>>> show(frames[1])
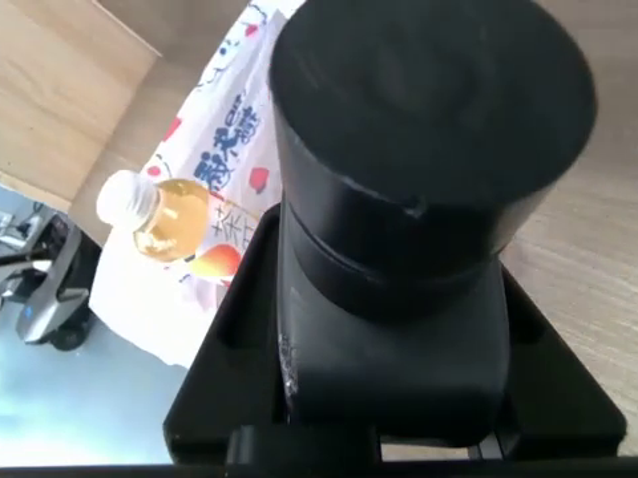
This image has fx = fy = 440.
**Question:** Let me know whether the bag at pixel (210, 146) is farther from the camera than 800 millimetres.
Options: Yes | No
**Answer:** No

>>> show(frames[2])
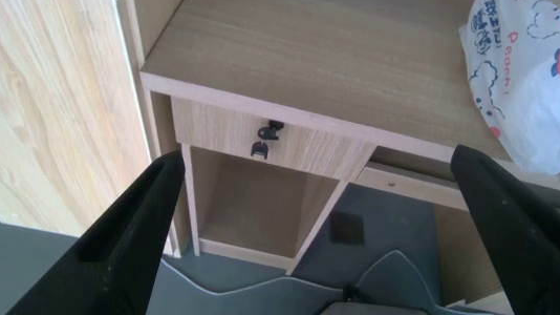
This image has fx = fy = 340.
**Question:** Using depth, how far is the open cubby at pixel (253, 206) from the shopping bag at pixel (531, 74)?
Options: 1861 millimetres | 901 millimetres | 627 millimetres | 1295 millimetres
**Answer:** 627 millimetres

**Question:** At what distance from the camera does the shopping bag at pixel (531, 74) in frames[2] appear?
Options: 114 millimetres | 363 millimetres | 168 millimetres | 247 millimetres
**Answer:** 363 millimetres

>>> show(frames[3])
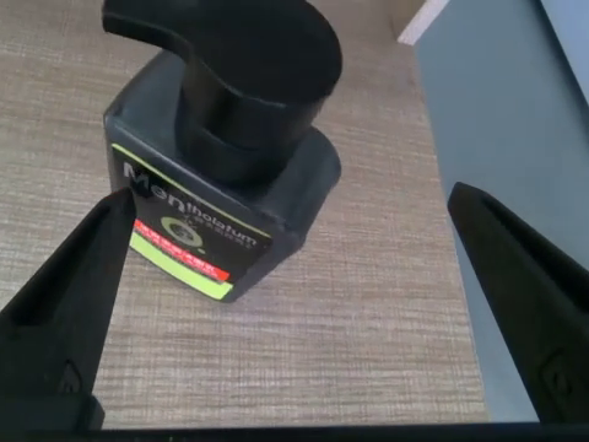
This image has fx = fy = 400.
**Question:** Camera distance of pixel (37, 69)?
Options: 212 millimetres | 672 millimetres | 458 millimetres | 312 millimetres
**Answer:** 212 millimetres

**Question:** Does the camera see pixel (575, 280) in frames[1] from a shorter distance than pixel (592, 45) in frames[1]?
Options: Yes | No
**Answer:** Yes

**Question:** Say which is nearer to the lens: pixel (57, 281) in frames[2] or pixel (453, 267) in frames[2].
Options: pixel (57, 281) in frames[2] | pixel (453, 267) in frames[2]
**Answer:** pixel (57, 281) in frames[2]

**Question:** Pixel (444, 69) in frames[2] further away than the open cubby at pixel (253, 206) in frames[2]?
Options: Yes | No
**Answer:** No

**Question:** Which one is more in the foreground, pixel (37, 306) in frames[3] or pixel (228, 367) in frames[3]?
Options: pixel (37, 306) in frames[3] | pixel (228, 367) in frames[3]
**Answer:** pixel (37, 306) in frames[3]

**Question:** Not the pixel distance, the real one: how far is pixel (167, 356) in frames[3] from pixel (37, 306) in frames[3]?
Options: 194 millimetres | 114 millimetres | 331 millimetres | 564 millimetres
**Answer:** 114 millimetres

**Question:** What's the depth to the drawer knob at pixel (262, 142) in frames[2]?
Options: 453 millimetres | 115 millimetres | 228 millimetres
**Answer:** 453 millimetres

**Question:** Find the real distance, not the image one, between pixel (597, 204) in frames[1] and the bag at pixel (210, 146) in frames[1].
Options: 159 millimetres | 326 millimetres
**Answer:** 326 millimetres

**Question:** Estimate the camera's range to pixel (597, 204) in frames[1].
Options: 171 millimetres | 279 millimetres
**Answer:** 279 millimetres

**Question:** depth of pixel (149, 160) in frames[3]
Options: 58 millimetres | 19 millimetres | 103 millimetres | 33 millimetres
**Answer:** 103 millimetres

